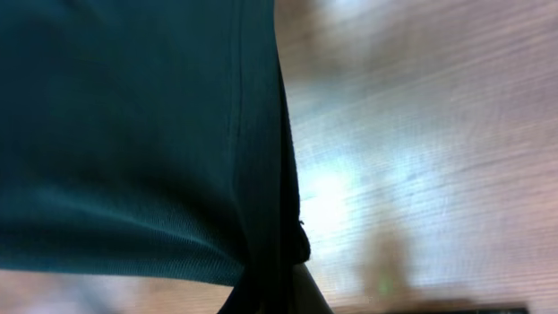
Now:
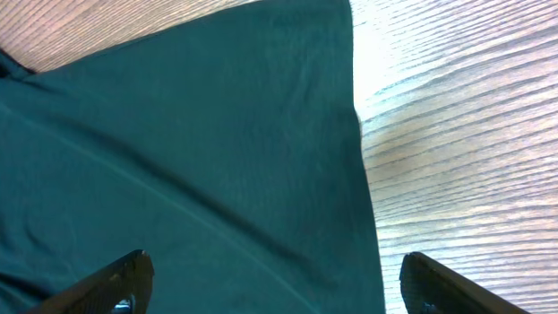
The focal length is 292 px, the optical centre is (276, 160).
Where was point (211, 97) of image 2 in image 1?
out of view
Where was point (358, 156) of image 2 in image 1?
out of view
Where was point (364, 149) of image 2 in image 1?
out of view
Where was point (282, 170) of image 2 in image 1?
out of view
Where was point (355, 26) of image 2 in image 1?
out of view
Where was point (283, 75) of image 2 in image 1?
out of view
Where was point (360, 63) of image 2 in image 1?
out of view
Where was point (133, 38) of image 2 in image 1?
out of view
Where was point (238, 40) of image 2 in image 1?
out of view
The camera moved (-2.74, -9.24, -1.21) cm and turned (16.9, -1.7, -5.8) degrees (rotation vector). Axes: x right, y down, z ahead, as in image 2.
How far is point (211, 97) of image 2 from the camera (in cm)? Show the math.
Same point in image 1: out of view, so can't triangulate
Estimated depth ≈ 29.0 cm
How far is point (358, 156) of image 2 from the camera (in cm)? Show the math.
Same point in image 1: out of view, so can't triangulate
Estimated depth ≈ 25.9 cm
